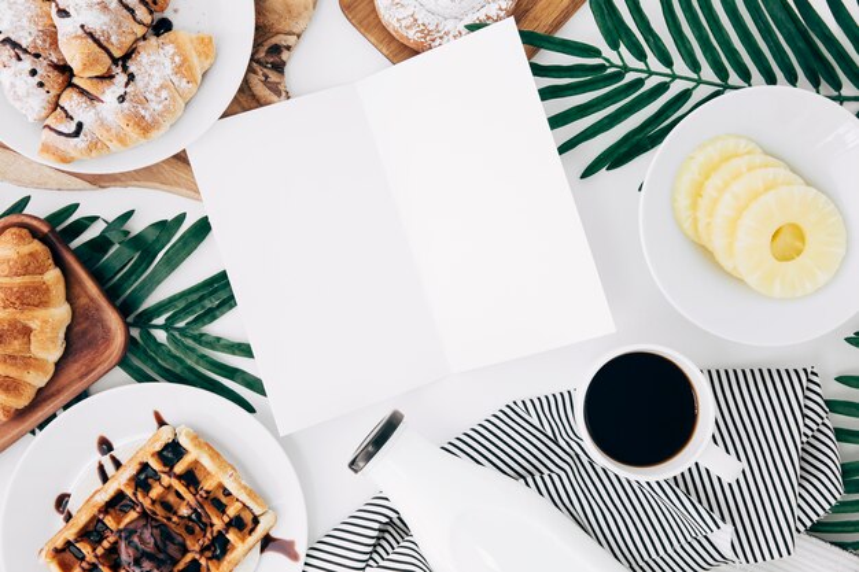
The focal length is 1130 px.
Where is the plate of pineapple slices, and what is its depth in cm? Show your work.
Location: (758, 216)
Endpoints: (752, 344), (763, 87)
Span in pixels = sqrt((763 - 752)^2 + (344 - 87)^2) = 257 px
True span: about 16.5 cm
Distance = focal length * true span / span in pixels = 1130 * 16.5 / 257 = 72.5 cm
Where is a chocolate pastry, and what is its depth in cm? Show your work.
Location: (128, 99)
Endpoints: (41, 155), (213, 44)
Span in pixels = sqrt((213 - 41)^2 + (155 - 44)^2) = 205 px
True span: about 13.2 cm
Distance = focal length * true span / span in pixels = 1130 * 13.2 / 205 = 72.8 cm
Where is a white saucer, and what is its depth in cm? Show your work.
Location: (813, 161)
Endpoints: (730, 339), (785, 89)
Span in pixels = sqrt((785 - 730)^2 + (339 - 89)^2) = 256 px
True span: about 16.4 cm
Distance = focal length * true span / span in pixels = 1130 * 16.4 / 256 = 72.4 cm
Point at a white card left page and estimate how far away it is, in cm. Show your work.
Location: (316, 257)
Endpoints: (269, 109), (362, 405)
Span in pixels = sqrt((362 - 269)^2 + (405 - 109)^2) = 310 px
True span: about 21.4 cm
Distance = focal length * true span / span in pixels = 1130 * 21.4 / 310 = 78.0 cm
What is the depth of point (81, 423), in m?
0.776
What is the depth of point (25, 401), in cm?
76.3
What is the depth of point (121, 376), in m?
0.800
